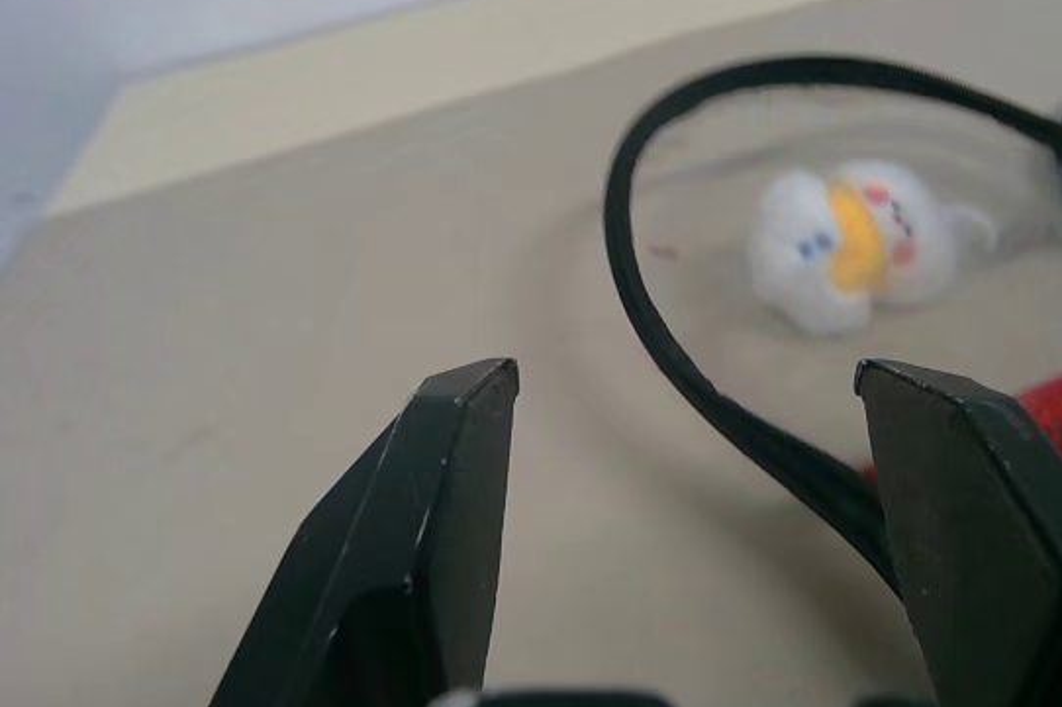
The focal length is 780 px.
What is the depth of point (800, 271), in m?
0.214
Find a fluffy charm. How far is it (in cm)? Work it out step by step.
Position in the image: (859, 237)
Opposite edges: (858, 161), (881, 302)
Size in the image = √((881 - 858)² + (302 - 161)²) = 143 px
Physical size ≈ 4.2 cm
Depth = focal length × physical size / size in the image = 780 × 4.2 / 143 = 22.9 cm
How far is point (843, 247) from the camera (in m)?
0.212
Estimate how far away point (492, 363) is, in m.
0.099
